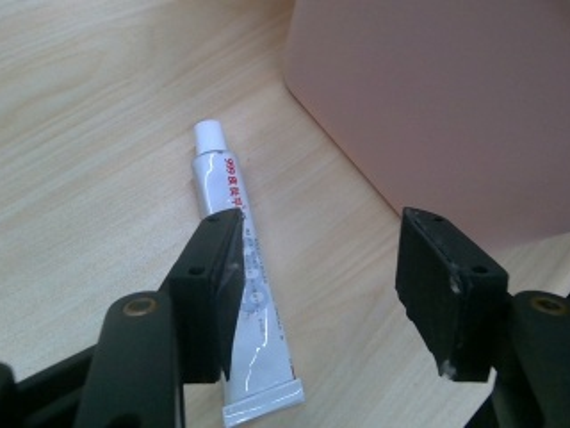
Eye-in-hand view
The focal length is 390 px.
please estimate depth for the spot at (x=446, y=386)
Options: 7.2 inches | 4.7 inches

7.2 inches

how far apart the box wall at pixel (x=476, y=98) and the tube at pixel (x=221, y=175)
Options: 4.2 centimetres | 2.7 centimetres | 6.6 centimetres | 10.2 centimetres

10.2 centimetres

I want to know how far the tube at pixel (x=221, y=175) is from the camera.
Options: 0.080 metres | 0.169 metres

0.169 metres

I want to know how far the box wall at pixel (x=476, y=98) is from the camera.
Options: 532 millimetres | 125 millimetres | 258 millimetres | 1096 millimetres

125 millimetres

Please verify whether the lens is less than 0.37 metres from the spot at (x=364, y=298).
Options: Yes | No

Yes

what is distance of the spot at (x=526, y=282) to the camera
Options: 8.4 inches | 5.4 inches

8.4 inches

